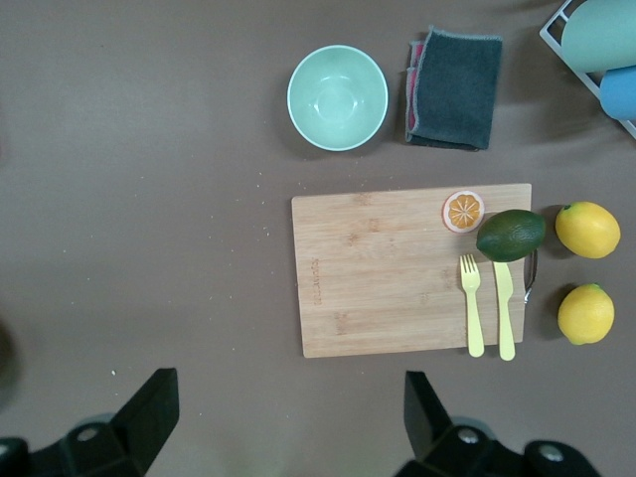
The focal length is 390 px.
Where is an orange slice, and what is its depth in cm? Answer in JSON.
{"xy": [462, 213], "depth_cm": 52.7}
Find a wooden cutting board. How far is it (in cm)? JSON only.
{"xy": [379, 253], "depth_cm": 54.0}
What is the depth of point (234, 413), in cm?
60.3
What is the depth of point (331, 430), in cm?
61.3
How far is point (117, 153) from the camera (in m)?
0.518
